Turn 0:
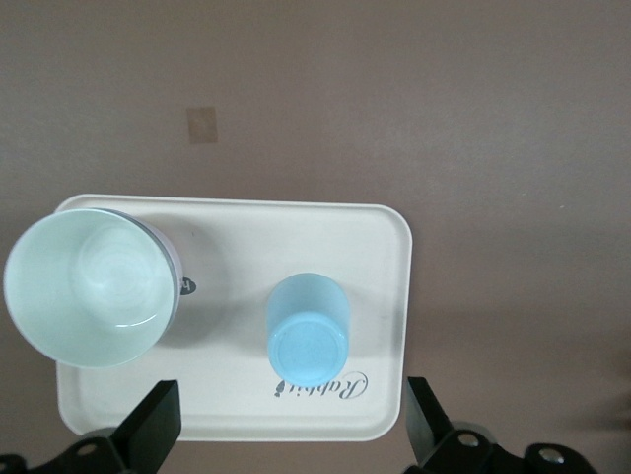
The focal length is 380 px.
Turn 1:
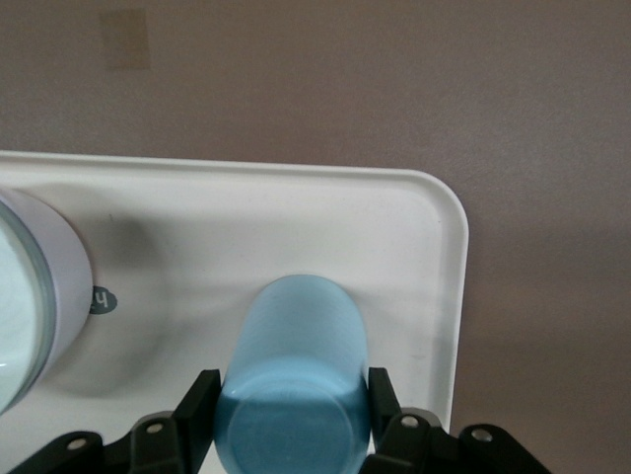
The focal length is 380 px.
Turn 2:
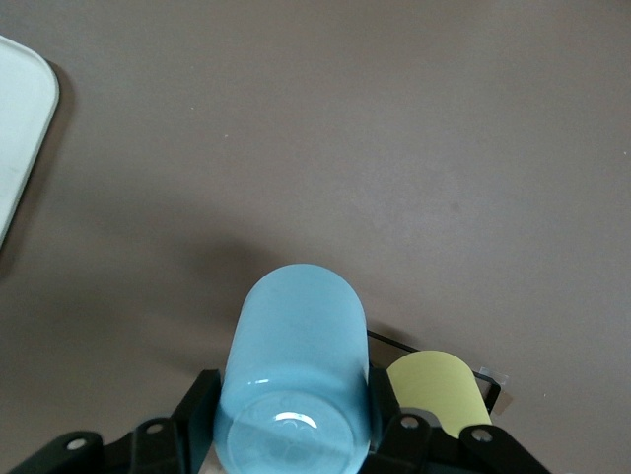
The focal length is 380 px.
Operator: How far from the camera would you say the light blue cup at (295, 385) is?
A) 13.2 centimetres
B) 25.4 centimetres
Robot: A) 13.2 centimetres
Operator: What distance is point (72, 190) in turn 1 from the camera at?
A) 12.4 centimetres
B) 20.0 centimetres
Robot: B) 20.0 centimetres
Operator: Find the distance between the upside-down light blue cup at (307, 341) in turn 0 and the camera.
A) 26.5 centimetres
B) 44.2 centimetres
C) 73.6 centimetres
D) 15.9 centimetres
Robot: A) 26.5 centimetres
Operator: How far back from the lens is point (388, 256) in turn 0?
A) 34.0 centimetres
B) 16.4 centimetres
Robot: A) 34.0 centimetres
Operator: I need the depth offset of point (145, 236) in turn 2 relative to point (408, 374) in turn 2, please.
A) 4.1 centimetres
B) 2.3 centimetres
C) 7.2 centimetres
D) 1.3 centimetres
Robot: C) 7.2 centimetres
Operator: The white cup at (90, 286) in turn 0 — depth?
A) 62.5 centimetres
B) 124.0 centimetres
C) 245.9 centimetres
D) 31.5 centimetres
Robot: D) 31.5 centimetres
